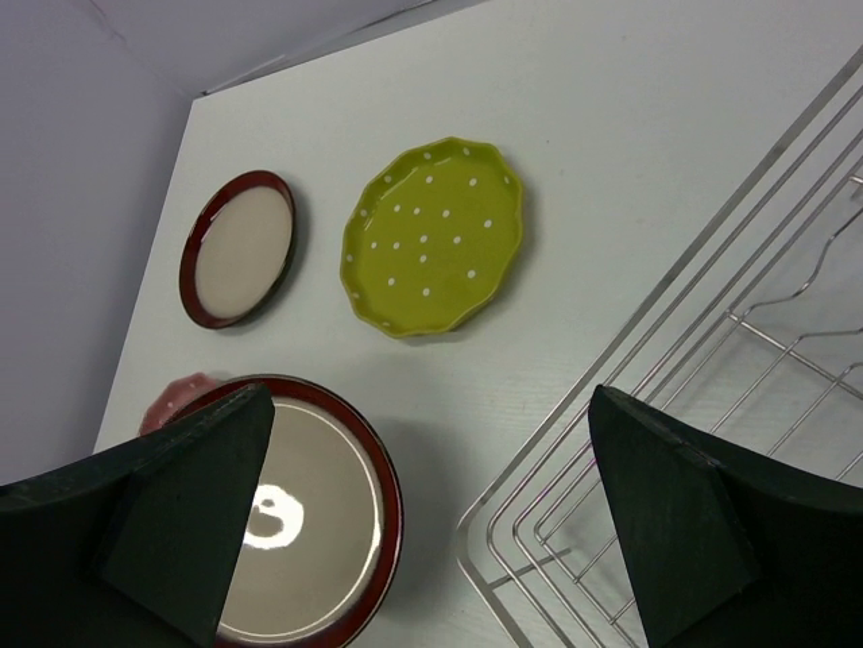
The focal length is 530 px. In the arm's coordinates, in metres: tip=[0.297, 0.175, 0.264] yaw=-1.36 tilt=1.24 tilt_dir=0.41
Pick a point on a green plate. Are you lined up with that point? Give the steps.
Green plate: at (433, 232)
Going straight down, the gripper lands at: (631, 459)
Offset right in the image ≈ -0.150 m
Offset up in the image ≈ 0.213 m
Image right, in the arm's axes = (cos(yaw), sin(yaw)) = (cos(-1.36), sin(-1.36)) = (0.209, -0.978)
Image up, in the arm's axes = (-sin(yaw), cos(yaw)) = (0.978, 0.209)
Move = offset right × image right + offset up × image up = -0.150 × (0.209, -0.978) + 0.213 × (0.978, 0.209) = (0.177, 0.191) m
Target = tip + move = (0.297, 0.175) + (0.177, 0.191) = (0.474, 0.366) m
Length of the move = √(0.177² + 0.191²) = 0.260 m
Lined up (within 0.02 m)? 0.260 ≥ 0.02, so no
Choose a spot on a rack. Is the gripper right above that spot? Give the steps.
Rack: at (747, 351)
Going straight down, the gripper lands at: (631, 459)
Offset right in the image ≈ 0.081 m
Offset up in the image ≈ 0.065 m
Image right, in the arm's axes = (cos(yaw), sin(yaw)) = (cos(-1.36), sin(-1.36)) = (0.209, -0.978)
Image up, in the arm's axes = (-sin(yaw), cos(yaw)) = (0.978, 0.209)
Move = offset right × image right + offset up × image up = 0.081 × (0.209, -0.978) + 0.065 × (0.978, 0.209) = (0.080, -0.066) m
Target = tip + move = (0.297, 0.175) + (0.080, -0.066) = (0.377, 0.109) m
Length of the move = √(0.080² + (-0.066)²) = 0.104 m
Lined up (within 0.02 m)? 0.104 ≥ 0.02, so no
